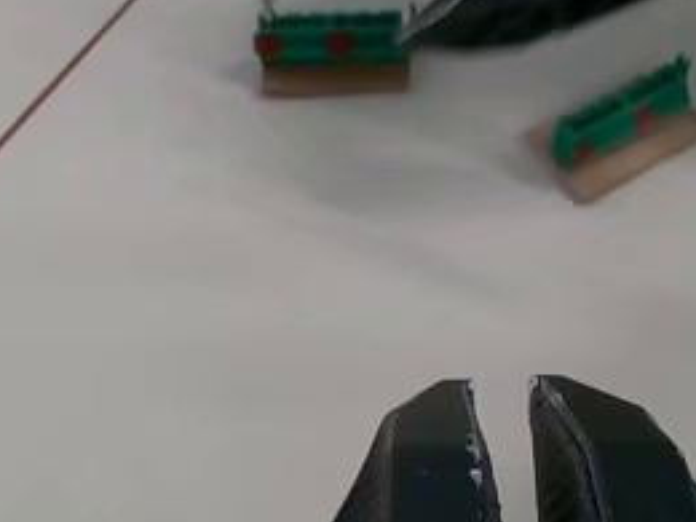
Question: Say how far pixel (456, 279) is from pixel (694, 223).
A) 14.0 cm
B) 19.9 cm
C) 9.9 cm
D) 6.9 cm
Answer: D

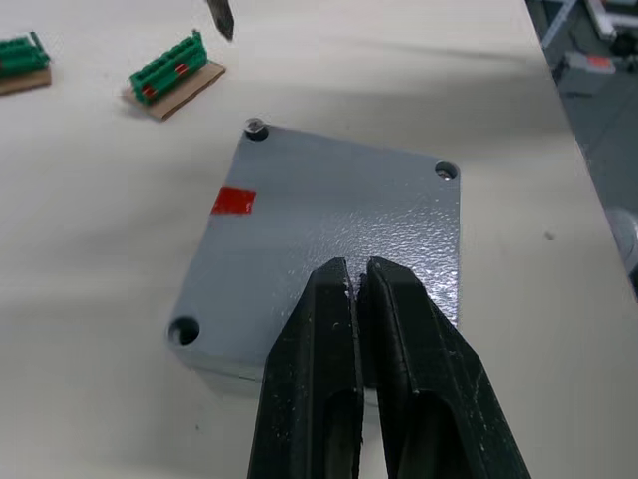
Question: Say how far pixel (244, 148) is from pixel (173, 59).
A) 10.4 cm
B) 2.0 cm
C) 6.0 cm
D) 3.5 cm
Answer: A

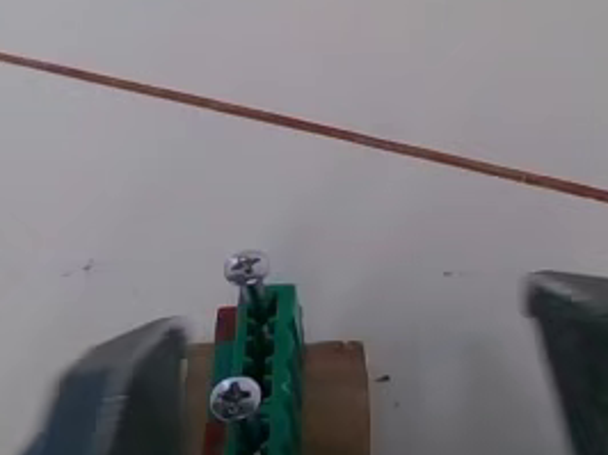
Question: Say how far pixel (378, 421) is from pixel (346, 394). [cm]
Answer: 0.9 cm

